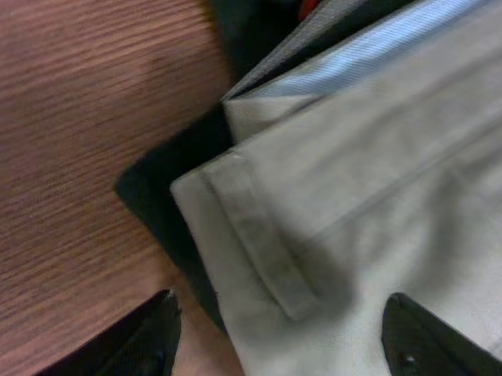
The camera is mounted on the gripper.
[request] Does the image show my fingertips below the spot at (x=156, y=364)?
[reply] no
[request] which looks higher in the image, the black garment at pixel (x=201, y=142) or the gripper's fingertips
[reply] the black garment at pixel (x=201, y=142)
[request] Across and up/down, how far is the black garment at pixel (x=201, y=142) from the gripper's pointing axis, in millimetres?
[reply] 33 to the left; 27 up
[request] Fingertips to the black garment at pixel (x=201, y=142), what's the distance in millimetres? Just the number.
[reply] 79
